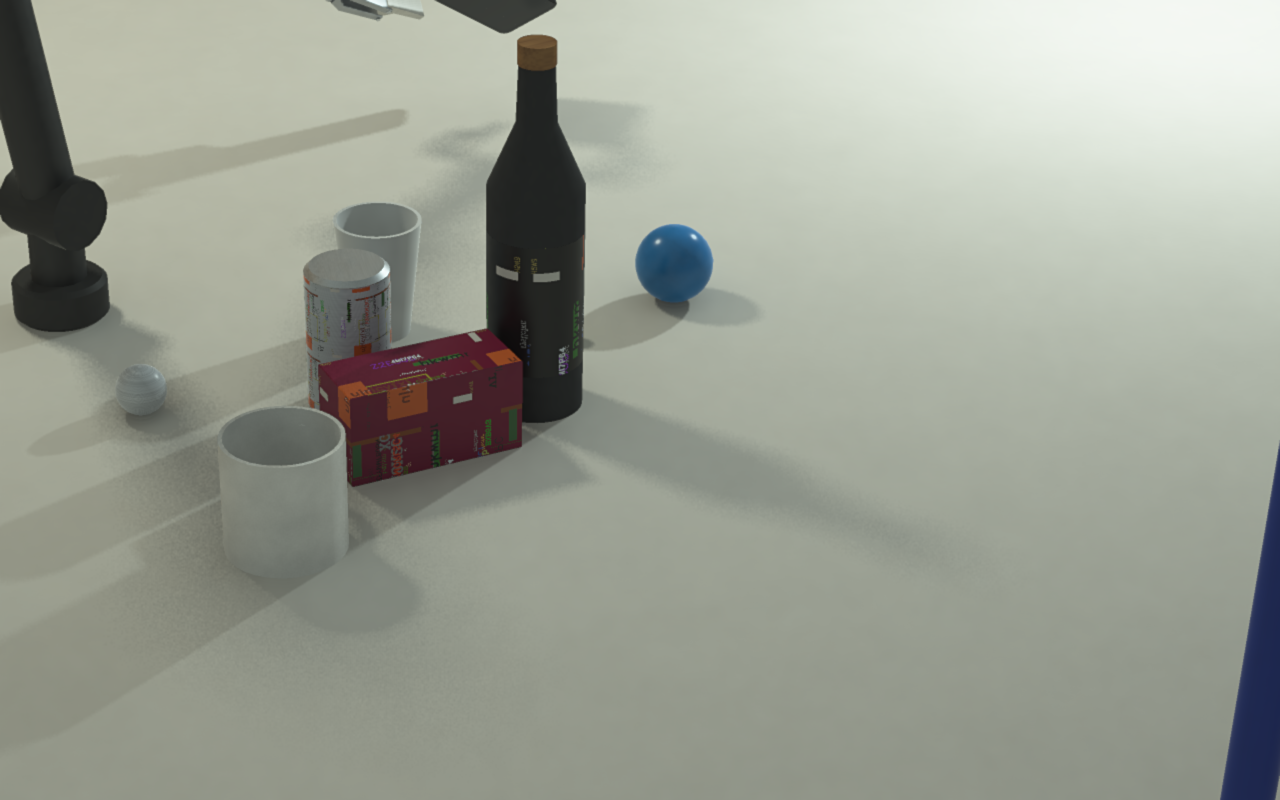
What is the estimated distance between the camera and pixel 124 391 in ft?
6.501

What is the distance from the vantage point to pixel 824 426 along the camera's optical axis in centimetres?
201.7

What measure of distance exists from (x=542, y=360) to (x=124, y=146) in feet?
2.210

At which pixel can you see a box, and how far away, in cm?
[424,404], 191.3 cm

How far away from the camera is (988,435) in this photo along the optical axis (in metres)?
2.011

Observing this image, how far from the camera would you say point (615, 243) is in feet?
7.558

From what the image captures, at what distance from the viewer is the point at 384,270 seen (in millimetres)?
1966

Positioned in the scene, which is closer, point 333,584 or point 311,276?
point 333,584

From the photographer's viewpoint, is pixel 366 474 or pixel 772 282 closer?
pixel 366 474

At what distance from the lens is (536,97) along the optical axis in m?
1.904

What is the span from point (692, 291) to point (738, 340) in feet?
0.217

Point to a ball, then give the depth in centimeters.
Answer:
(674,263), 216.0 centimeters

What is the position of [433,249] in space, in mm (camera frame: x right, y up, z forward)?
(-183, 133, 2283)

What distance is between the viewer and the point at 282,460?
1856mm

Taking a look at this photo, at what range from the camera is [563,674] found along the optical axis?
5.608 ft

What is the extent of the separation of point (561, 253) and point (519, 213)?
0.047 meters

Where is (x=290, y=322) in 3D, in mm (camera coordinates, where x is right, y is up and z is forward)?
(-292, 65, 2150)

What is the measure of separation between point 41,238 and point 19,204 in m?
0.033

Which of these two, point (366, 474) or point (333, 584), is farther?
point (366, 474)
